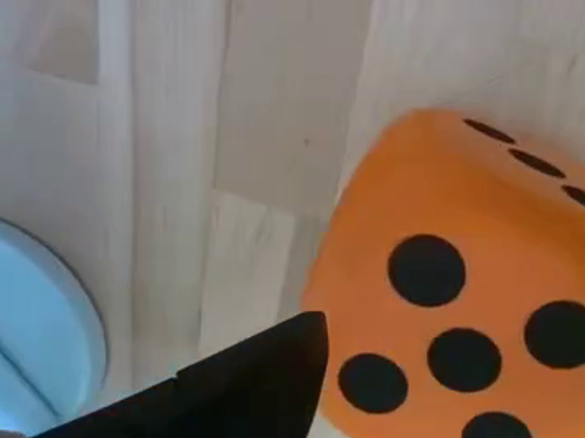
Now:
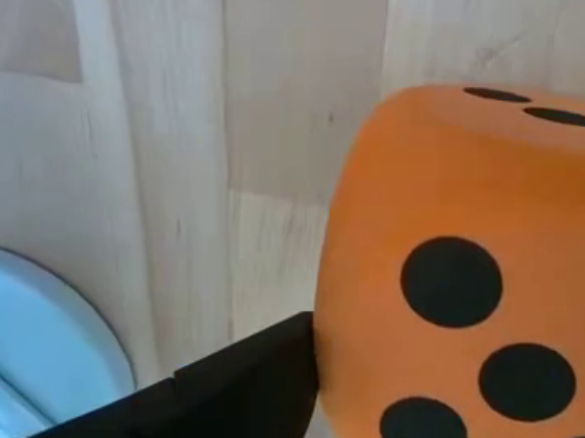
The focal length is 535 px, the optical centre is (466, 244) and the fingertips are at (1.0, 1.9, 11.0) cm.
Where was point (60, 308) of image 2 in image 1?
[47, 276]
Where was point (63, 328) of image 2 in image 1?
[48, 294]
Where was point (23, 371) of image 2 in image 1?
[6, 330]
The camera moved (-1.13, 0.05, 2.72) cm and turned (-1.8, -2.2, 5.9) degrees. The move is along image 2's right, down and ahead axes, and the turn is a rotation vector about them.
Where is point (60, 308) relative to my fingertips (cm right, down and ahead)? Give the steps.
In image 1: (47, 276)
Lens distortion: small
With the camera's turn undone = (47, 276) rotated by (1.8, 2.2, -5.9) degrees = (85, 299)
Disparity in x = 85 - 60 = 25 px
Pixels from centre = 85 - 466 = -381 px
Depth = (focal length · move right - pixels from centre · move ahead) / disparity = (535 · (-1.13) - (-381) · 2.72) / 25 = (-604.55 - (-1036.32)) / 25 = 431.77 / 25 = 17.3 cm
Right of the camera ≈ -13.3 cm
Down from the camera ≈ 2.1 cm
Offset = (right, down, depth) - fingertips = (-13.3, 2.1, 17.3) - (1.0, 1.9, 11.0) = (-14.3, 0.2, 6.3) cm
Would the fingertips close on that exact spot? no
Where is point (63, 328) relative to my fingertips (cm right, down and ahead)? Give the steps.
In image 1: (48, 294)
Lens distortion: small
With the camera's turn undone = (48, 294) rotated by (1.8, 2.2, -5.9) degrees = (88, 316)
Disparity in x = 88 - 63 = 25 px
Pixels from centre = 88 - 466 = -378 px
Depth = (focal length · move right - pixels from centre · move ahead) / disparity = (535 · (-1.13) - (-378) · 2.72) / 25 = (-604.55 - (-1028.16)) / 25 = 423.61 / 25 = 16.9 cm
Right of the camera ≈ -12.9 cm
Down from the camera ≈ 2.7 cm
Offset = (right, down, depth) - fingertips = (-12.9, 2.7, 16.9) - (1.0, 1.9, 11.0) = (-13.9, 0.8, 5.9) cm
Would the fingertips close on that exact spot? no
